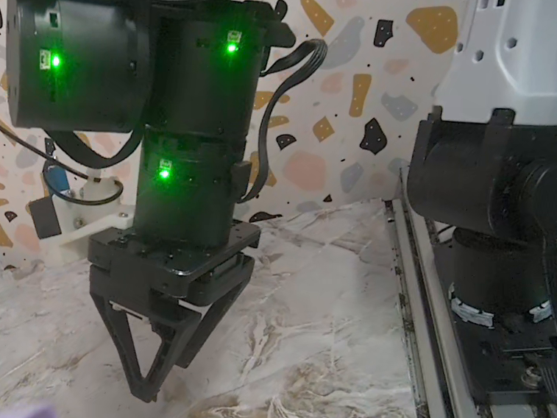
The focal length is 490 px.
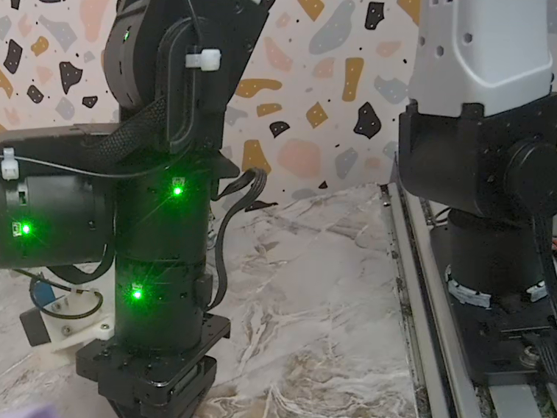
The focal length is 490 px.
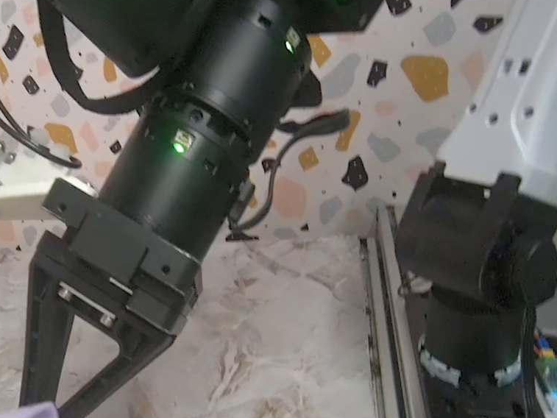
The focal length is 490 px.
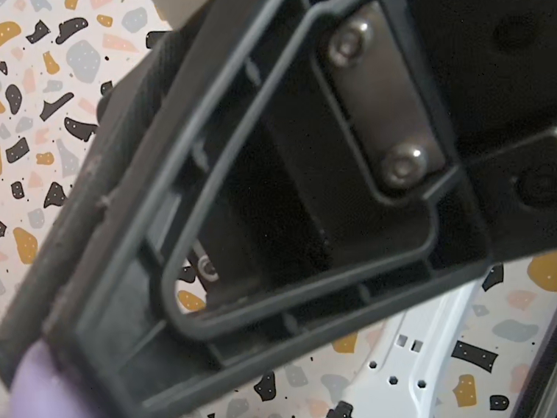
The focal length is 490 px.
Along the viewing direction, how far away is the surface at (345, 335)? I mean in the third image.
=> 506 millimeters
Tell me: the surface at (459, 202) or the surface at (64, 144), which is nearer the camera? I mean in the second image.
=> the surface at (64, 144)
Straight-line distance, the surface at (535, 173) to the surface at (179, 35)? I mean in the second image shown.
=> 237 millimeters
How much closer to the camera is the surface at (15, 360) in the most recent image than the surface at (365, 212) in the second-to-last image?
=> 713 millimeters
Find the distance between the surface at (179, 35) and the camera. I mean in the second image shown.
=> 241 millimeters
